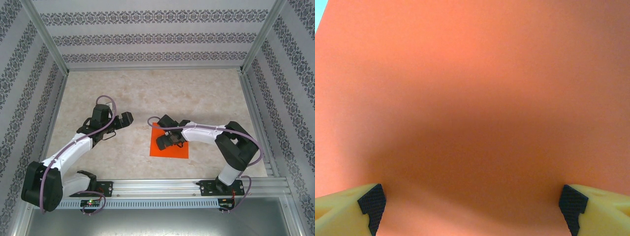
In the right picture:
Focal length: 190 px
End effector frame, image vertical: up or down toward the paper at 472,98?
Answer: Move the hand up.
